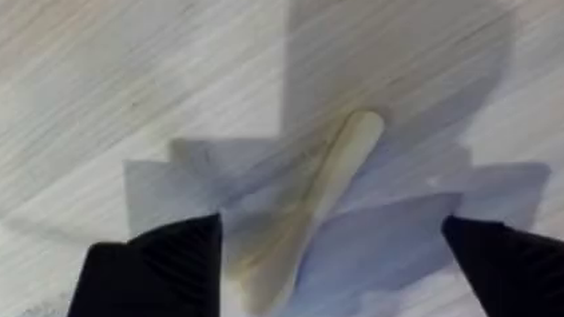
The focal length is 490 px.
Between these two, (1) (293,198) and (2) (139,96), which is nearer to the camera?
(2) (139,96)

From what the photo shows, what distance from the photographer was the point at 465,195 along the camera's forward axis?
0.729 feet

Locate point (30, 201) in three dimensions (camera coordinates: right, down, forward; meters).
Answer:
(-0.108, 0.018, 0.197)

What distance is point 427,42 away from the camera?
19.4cm

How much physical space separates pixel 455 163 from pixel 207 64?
111mm

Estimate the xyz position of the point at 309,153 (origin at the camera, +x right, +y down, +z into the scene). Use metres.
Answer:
(0.011, -0.002, 0.205)

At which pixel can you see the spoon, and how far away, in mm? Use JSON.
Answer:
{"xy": [302, 216], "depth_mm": 214}

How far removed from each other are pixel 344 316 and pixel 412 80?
11.8 cm

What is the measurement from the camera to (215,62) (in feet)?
0.609

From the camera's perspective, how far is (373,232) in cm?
22.4

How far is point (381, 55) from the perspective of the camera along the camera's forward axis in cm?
19.3

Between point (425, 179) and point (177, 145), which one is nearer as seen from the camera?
point (177, 145)

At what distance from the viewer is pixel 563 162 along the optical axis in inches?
8.71

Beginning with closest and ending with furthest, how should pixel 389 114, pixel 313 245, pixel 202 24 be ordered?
pixel 202 24
pixel 389 114
pixel 313 245

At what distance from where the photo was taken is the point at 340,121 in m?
0.201

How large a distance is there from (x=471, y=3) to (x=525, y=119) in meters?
0.055

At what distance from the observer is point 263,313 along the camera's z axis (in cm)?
23.3

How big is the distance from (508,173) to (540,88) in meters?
0.036
